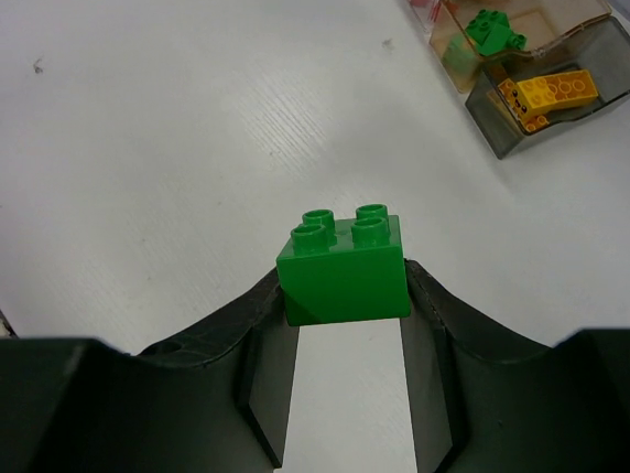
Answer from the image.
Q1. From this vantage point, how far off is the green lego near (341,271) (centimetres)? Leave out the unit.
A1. 12.2

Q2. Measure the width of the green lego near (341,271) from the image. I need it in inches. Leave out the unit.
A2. 1.4

